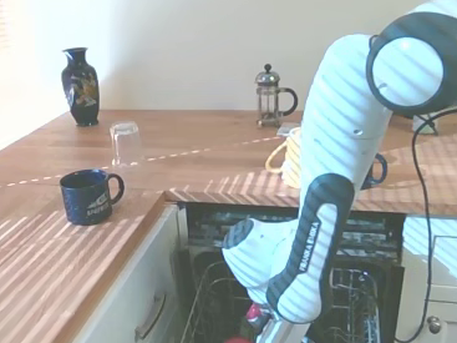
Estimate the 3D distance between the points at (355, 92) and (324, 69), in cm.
5.7
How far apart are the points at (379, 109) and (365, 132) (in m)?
0.035
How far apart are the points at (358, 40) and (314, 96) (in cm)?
9.0
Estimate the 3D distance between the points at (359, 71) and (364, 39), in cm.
4.3
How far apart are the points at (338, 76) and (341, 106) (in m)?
0.038
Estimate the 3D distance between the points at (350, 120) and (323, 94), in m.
0.049
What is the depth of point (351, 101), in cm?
61.9
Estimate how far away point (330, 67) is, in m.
0.630
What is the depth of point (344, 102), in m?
0.624
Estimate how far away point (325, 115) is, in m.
0.646
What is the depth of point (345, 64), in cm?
61.1
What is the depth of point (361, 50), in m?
0.602
